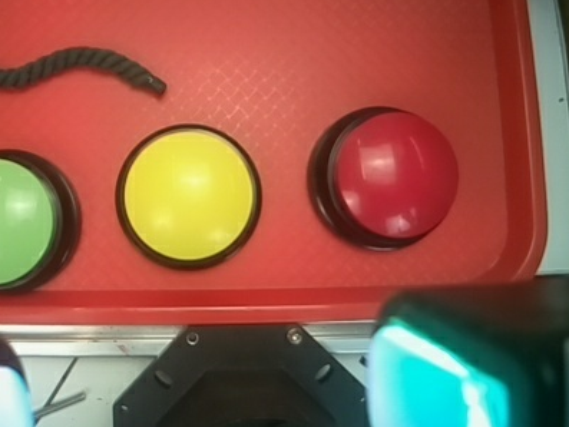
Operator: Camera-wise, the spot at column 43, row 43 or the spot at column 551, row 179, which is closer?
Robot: The spot at column 43, row 43
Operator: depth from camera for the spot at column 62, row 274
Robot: 26.9 centimetres
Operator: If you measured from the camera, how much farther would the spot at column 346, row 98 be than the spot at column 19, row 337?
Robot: 4.5 centimetres
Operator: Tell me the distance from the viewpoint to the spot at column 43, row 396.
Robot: 26.9 centimetres
